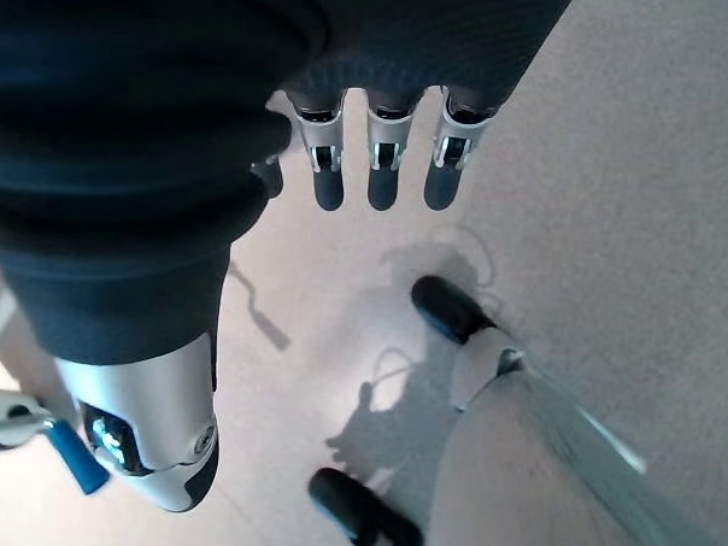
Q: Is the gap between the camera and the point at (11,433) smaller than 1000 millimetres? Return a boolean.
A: True
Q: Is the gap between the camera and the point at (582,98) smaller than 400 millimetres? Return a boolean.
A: False
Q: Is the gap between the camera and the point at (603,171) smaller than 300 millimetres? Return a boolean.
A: False
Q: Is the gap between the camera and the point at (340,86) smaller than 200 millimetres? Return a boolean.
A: True
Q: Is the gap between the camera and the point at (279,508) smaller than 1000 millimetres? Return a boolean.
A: True
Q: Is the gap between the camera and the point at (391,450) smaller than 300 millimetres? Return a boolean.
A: False
